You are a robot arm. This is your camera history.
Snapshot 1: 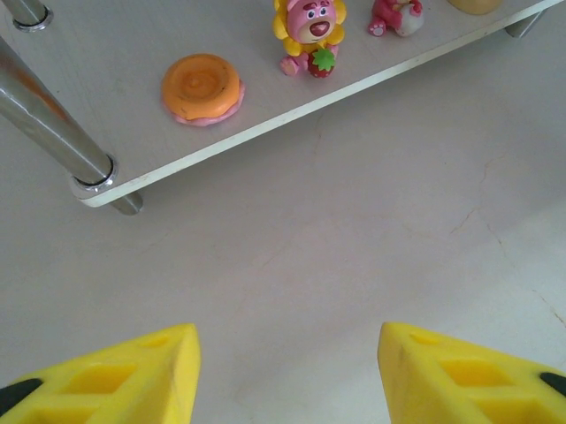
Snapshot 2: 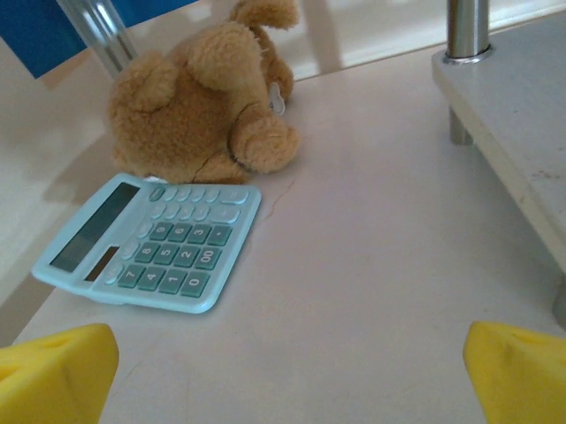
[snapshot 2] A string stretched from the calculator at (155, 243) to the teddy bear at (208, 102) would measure 12.4 cm.
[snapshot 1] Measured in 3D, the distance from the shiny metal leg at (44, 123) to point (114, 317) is 16.1 cm.
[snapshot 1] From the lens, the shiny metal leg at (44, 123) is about 17.8 cm away.
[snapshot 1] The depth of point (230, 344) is 27.0 cm.
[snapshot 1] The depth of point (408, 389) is 7.3 cm.
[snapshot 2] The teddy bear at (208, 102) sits 29.0 cm from the camera.
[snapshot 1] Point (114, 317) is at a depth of 27.4 cm.
